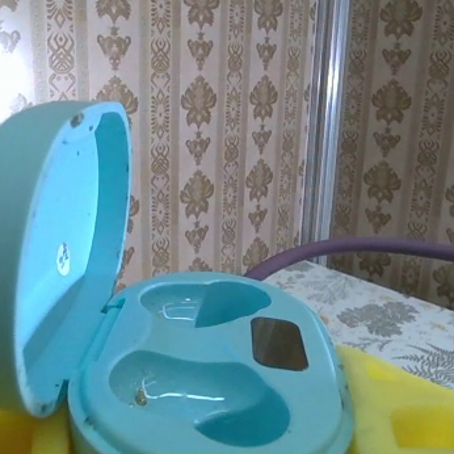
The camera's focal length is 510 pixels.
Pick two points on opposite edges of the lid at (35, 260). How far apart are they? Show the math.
Actual span ~ 3.8 cm
Edges: (6, 408), (66, 103)
Span in the image = sqrt((66 - 6)**2 + (408 - 103)**2) = 311 px
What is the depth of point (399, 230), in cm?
85.9
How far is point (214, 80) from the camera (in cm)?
73.7
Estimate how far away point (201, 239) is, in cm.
78.5
